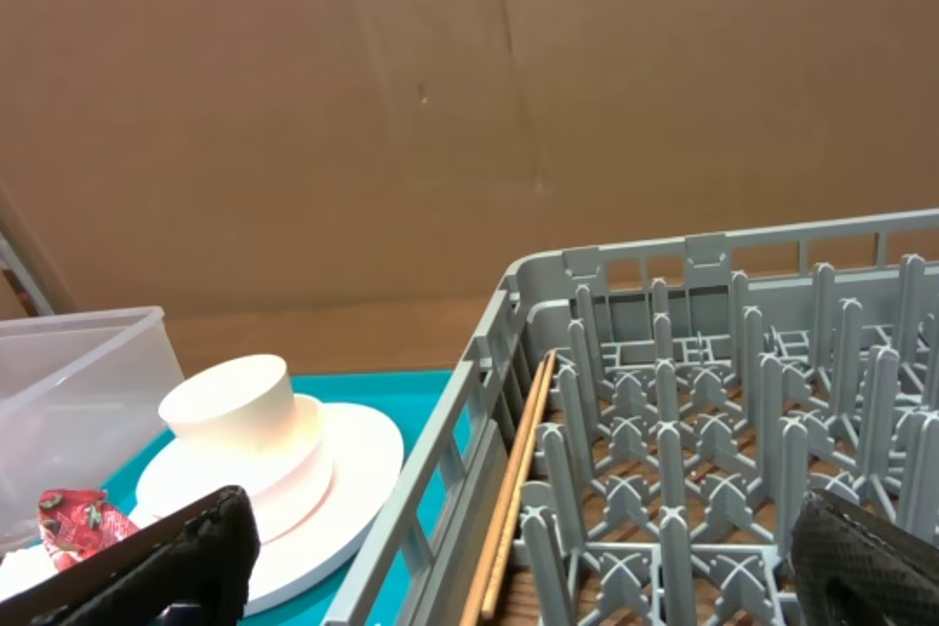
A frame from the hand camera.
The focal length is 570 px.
Along the tool axis, the thin wooden stick located at [536, 399] sits beyond the tool tip by 27.4 cm.
I need to move sideways to line up with the grey dish rack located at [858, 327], and the move is 19.5 cm right.
Relative to the jaws and in their own frame, the red wrapper is 26.4 cm left, 18.5 cm down and 17.8 cm forward.
In the pointing direction, the distance still to close between the jaws and the grey dish rack is 22.4 cm.
